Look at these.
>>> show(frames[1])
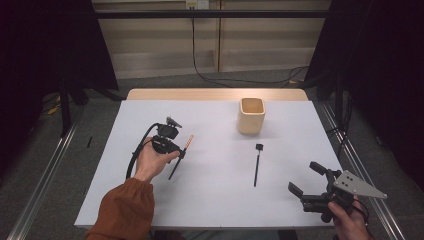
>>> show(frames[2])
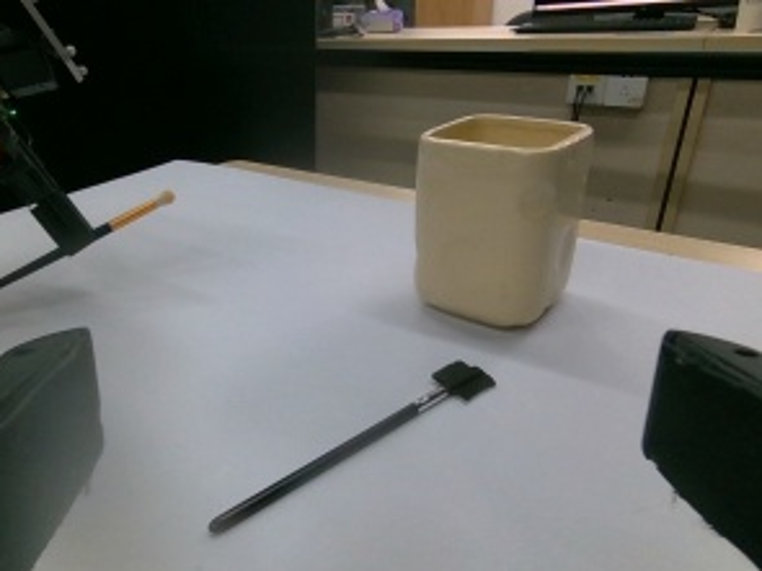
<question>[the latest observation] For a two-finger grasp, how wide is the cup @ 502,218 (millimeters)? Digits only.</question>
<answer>96</answer>
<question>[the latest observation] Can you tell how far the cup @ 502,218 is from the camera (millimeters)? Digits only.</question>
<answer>304</answer>
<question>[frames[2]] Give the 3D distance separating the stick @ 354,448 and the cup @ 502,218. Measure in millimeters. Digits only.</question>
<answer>147</answer>
